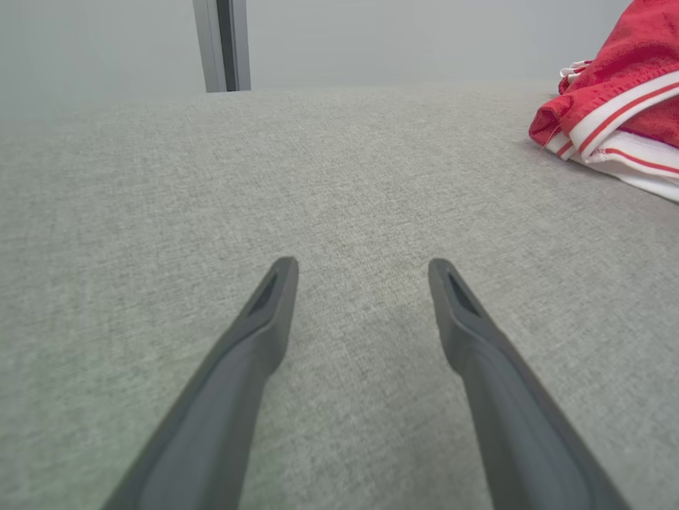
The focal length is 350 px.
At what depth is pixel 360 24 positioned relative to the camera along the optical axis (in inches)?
22.37

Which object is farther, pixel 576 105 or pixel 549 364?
pixel 576 105

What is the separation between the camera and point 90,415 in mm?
91

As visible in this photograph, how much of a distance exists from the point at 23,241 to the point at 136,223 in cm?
3.8

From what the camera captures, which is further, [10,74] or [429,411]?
[10,74]

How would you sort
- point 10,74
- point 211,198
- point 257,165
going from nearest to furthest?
point 211,198
point 257,165
point 10,74

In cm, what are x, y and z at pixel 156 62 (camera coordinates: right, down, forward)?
(-25.5, -26.9, 49.2)

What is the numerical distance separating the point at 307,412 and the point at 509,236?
11.4 centimetres

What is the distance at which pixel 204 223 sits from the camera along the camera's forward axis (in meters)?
0.14

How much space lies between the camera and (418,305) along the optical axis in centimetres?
11.9

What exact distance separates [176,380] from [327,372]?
0.04 meters

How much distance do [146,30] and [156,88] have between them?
0.07 metres

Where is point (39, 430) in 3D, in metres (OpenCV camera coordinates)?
(-0.072, 0.042, 0.088)

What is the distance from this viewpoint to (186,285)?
121 mm

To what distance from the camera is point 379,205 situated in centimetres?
15.9

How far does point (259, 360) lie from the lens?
0.262 ft

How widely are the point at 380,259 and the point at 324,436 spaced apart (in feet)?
0.22

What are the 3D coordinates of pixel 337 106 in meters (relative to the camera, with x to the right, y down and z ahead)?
(-0.001, -0.105, 0.242)

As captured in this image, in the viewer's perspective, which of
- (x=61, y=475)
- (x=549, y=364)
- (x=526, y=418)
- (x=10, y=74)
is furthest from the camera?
(x=10, y=74)

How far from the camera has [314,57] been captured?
0.58 meters

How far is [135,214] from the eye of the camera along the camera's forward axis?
0.15m

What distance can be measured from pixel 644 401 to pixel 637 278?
61mm
